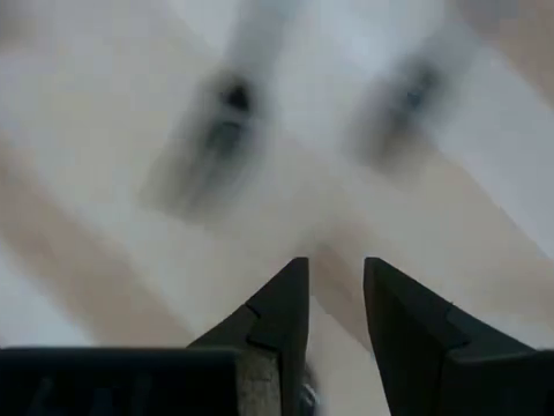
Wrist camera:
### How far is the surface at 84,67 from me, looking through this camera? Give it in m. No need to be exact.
Roughly 0.17 m.

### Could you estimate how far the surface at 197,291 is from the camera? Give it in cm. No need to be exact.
Roughly 17 cm.

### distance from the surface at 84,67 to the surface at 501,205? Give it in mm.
Roughly 193 mm.

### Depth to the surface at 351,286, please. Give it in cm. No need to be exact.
Roughly 16 cm.

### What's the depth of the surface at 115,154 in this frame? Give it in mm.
Roughly 174 mm.

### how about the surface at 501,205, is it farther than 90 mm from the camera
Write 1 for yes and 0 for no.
1

